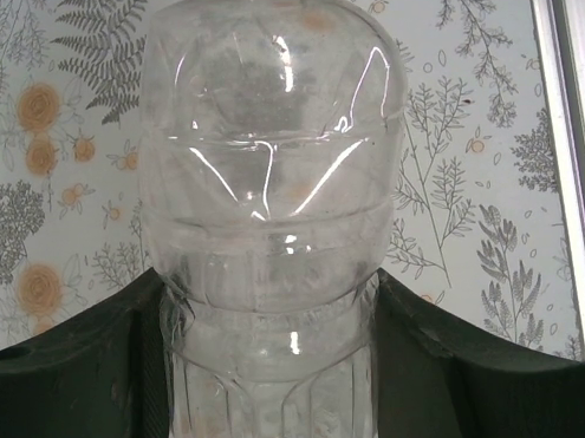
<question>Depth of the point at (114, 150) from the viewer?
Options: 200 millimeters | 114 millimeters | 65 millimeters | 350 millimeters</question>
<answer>350 millimeters</answer>
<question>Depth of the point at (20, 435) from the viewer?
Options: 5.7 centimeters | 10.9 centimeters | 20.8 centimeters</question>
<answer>5.7 centimeters</answer>
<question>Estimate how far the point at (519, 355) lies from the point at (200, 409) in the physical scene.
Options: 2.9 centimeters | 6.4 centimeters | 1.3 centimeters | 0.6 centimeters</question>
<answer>6.4 centimeters</answer>
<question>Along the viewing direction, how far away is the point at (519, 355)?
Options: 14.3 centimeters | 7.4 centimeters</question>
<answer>7.4 centimeters</answer>
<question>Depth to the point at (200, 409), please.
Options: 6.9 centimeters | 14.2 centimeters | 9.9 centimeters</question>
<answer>9.9 centimeters</answer>
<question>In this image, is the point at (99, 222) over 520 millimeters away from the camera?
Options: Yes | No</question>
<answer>No</answer>
